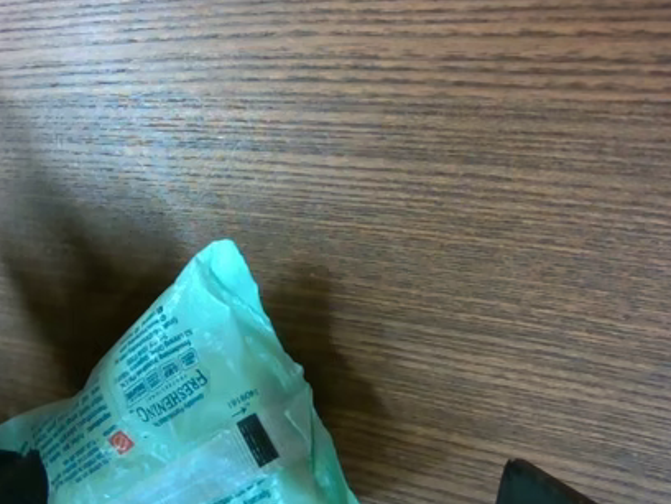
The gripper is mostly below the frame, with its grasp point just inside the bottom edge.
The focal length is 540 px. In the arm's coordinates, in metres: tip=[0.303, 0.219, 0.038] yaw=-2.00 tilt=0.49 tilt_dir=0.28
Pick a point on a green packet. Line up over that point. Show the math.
Green packet: at (201, 496)
Going straight down, the gripper lands at: (313, 433)
Error right in the image ~ -0.027 m
Error up in the image ~ -0.017 m
Image right, in the arm's axes = (cos(yaw), sin(yaw)) = (cos(-2.00), sin(-2.00)) = (-0.416, -0.909)
Image up, in the arm's axes = (-sin(yaw), cos(yaw)) = (0.909, -0.416)
Move = error right * image right + error up * image up = -0.027 * (-0.416, -0.909) + (-0.017) * (0.909, -0.416) = (-0.004, 0.032) m
Goal = tip + move = (0.303, 0.219) + (-0.004, 0.032) = (0.299, 0.251) m
Length of the move = sqrt((-0.004)**2 + 0.032**2) = 0.032 m
Lined up to begin with (within 0.02 m)? 0.032 >= 0.02, so no
